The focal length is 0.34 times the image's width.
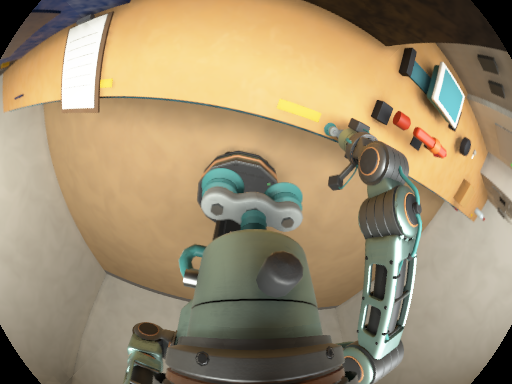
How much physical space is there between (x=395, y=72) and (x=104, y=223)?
2807mm

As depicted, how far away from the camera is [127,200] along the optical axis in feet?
4.70

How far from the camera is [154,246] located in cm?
183.1

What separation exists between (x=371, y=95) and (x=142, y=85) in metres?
0.54

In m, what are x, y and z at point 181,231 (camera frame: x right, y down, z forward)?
(-0.774, 0.411, 1.661)

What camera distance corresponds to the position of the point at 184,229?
5.391 feet

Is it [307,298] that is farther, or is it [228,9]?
[228,9]

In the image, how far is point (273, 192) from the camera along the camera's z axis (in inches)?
5.10

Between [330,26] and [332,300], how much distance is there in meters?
4.20

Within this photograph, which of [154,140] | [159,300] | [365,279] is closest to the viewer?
[365,279]

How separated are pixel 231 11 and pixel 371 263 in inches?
20.01

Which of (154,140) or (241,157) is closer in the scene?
(241,157)

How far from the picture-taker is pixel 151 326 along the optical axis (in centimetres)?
33.7

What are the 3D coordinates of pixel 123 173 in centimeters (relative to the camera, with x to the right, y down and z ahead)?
(-121.3, -16.9, 126.2)

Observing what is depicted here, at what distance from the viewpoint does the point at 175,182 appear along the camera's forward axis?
1333 millimetres

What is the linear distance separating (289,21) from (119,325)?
4283 mm

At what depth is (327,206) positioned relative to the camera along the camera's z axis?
59.11 inches

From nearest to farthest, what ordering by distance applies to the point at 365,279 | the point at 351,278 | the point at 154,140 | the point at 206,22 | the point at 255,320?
the point at 255,320, the point at 365,279, the point at 206,22, the point at 154,140, the point at 351,278

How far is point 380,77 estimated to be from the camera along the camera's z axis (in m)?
0.28

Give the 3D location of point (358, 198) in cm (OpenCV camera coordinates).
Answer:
(97.8, 6.2, 146.0)

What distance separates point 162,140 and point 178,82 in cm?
99.7

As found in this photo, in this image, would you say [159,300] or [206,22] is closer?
[206,22]

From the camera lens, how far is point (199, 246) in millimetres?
79
